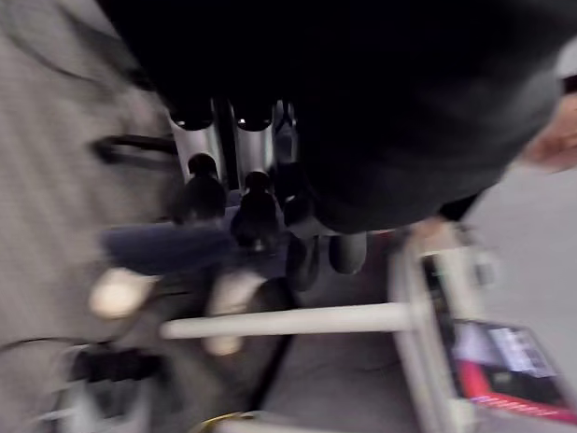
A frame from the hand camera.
> In terms of distance from the camera, by what margin does the point at <90, 146> exceed the point at <194, 155> in centimeters?
60.0
> Find out if the point at <451, 184> is farther than 3 cm from the camera
Yep.
> Along the viewing direction, how far away is the point at <25, 162> in centimeters?
57.6
> Does the point at <155, 301> appear closer to the camera than the point at <308, 249> in this picture?
Nope.
> From the viewpoint of this shot, is the point at <406, 196> under 3.1 cm away?
Nope.
